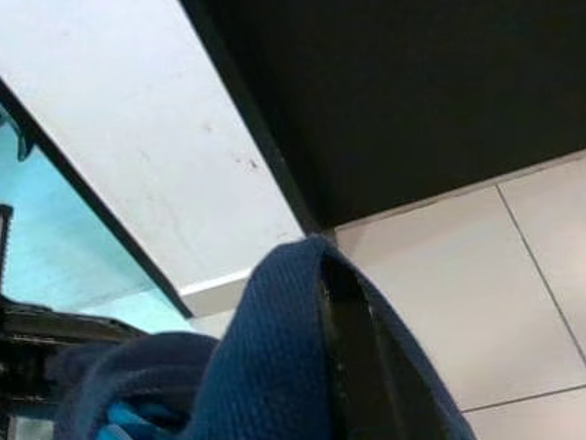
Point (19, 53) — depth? 878 mm, roughly.
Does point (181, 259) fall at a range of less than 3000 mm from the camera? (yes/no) yes
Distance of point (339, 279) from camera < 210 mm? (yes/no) yes
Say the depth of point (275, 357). Point (275, 357) sits about 79 mm away.
